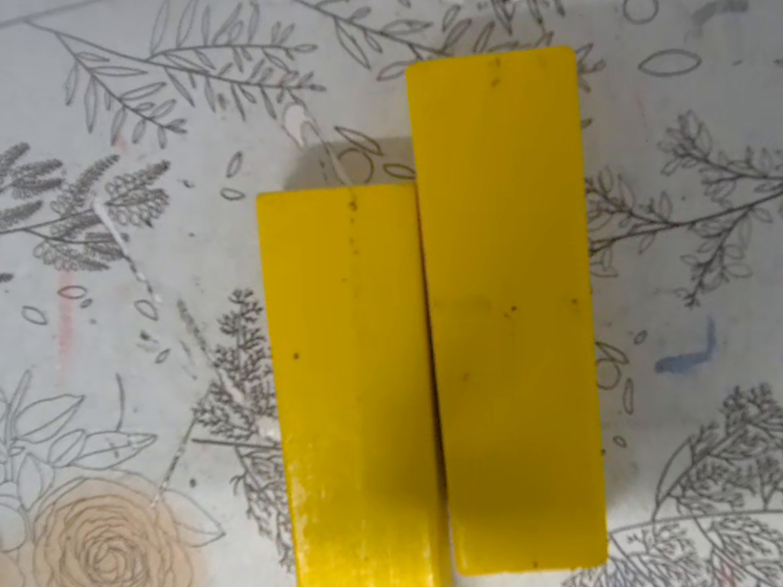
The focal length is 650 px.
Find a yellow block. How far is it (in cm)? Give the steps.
Location: (341, 239)
Endpoints: (281, 438), (435, 423)
Apparent span = √((435 − 281)² + (438 − 423)²) = 155 px
Real span ≈ 3.0 cm
Depth = focal length × real span / apparent span = 650 × 3.0 / 155 = 12.6 cm
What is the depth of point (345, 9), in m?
0.126
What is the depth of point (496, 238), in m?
0.116
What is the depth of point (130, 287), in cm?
13.6
